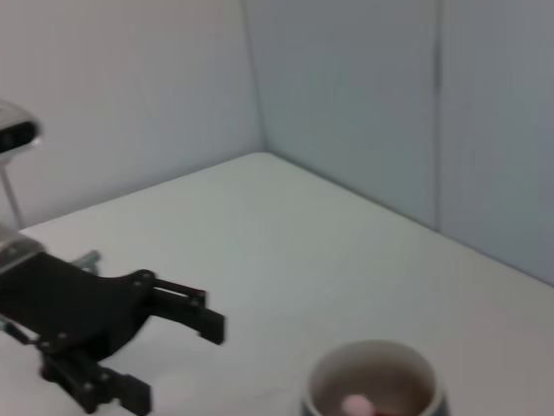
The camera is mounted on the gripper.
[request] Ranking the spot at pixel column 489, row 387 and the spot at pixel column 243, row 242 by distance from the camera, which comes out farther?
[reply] Given the spot at pixel column 489, row 387 and the spot at pixel column 243, row 242, the farther one from the lens is the spot at pixel column 243, row 242.
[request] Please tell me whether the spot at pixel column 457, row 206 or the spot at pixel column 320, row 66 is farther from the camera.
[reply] Out of the spot at pixel column 457, row 206 and the spot at pixel column 320, row 66, the one further from the camera is the spot at pixel column 320, row 66.
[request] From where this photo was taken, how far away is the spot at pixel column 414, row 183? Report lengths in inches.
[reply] The spot at pixel column 414, row 183 has a depth from the camera of 25.9 inches.
